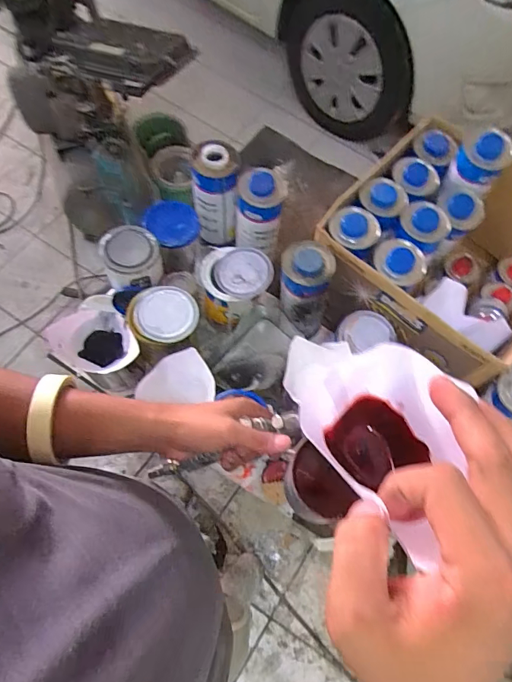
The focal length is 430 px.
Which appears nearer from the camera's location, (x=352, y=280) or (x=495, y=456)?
(x=495, y=456)

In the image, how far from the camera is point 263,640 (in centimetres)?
123.5

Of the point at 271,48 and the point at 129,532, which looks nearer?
the point at 129,532

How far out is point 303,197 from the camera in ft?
3.607

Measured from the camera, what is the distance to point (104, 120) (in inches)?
37.75

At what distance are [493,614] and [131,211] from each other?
116.7 cm

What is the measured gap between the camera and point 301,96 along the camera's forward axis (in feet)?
7.572

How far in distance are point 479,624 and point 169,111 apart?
91.65 inches

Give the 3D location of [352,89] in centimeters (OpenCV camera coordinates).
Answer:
(46.2, -117.0, 208.4)

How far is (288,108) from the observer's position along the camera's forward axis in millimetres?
2424

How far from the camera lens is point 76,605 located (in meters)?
0.252

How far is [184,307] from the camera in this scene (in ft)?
2.317

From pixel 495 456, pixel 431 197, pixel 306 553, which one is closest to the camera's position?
pixel 495 456

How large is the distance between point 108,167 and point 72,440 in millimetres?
845

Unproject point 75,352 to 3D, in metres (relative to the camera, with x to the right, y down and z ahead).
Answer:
(-0.295, 0.022, 0.720)

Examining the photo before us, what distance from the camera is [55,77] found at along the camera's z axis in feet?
3.021

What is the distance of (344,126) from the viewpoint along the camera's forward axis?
7.516 ft

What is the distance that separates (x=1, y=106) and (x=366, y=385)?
2630 millimetres

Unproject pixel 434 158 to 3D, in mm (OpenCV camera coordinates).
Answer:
(336, -339, 809)

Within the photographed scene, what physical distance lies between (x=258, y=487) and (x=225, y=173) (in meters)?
0.555

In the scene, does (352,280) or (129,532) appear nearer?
(129,532)

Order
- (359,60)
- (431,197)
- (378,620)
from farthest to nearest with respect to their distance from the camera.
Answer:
1. (359,60)
2. (431,197)
3. (378,620)

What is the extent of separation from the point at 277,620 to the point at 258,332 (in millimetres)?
983
